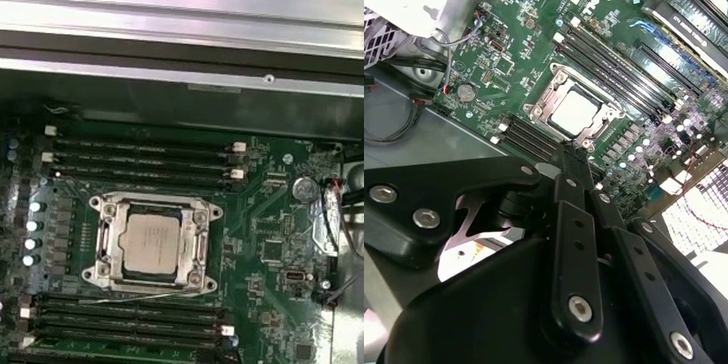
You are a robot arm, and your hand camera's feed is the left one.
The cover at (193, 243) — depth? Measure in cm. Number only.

35.3

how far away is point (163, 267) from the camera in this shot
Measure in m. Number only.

0.350

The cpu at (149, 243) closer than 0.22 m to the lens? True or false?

False.

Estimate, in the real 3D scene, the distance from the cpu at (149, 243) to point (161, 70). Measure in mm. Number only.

165

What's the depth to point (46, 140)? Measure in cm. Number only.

35.8

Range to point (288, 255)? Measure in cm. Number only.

35.8

